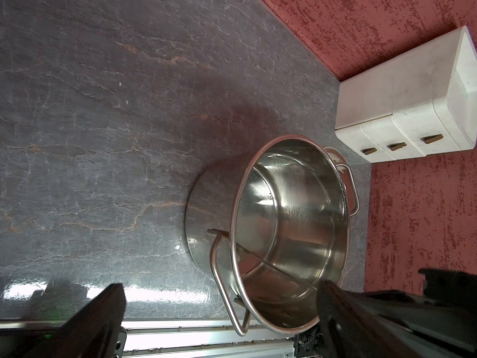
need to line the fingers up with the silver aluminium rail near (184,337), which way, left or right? left
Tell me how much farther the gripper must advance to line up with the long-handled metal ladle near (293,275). about 22.1 centimetres
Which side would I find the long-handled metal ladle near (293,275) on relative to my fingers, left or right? right
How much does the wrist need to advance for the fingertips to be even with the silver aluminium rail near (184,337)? about 13.9 centimetres
